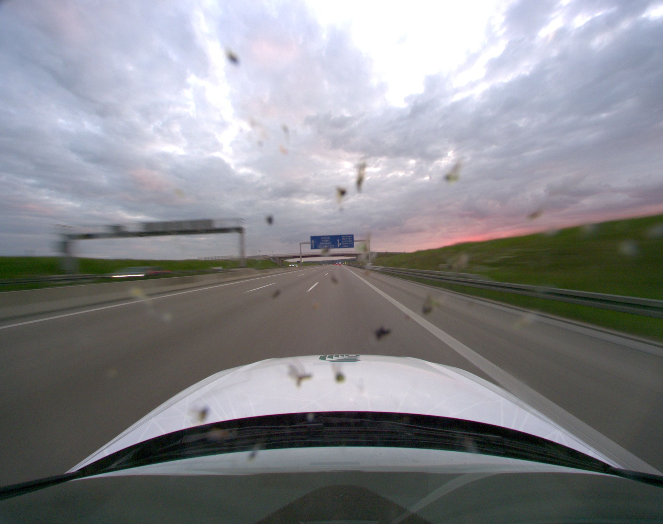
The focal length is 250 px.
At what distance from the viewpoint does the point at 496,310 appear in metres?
7.44

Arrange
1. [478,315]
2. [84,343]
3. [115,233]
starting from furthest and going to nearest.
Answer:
[115,233] > [478,315] > [84,343]

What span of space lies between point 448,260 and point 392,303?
16.3 m

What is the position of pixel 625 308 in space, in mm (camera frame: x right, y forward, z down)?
(5524, 4736, 910)

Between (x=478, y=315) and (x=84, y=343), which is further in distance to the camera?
(x=478, y=315)

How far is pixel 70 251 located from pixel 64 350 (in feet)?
119

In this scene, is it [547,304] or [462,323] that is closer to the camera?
[462,323]

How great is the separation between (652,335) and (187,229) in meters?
33.6

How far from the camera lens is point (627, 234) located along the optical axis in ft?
33.0

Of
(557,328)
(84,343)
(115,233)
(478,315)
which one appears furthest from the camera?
(115,233)

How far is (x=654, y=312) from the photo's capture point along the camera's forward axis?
431 cm

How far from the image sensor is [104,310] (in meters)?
8.93

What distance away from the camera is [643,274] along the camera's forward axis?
25.3ft

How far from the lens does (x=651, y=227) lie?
9.63 metres

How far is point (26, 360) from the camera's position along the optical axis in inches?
163

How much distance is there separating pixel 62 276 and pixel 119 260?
13351 millimetres

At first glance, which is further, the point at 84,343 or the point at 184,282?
the point at 184,282

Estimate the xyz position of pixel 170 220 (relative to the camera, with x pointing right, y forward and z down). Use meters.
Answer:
(-19.60, 29.33, -4.61)

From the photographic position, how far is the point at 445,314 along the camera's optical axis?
23.4 feet

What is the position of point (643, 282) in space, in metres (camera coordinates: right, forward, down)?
(9.20, 7.42, 0.64)

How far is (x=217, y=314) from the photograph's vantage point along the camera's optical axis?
7.77 meters

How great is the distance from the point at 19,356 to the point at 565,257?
704 inches

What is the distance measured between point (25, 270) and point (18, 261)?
1897mm
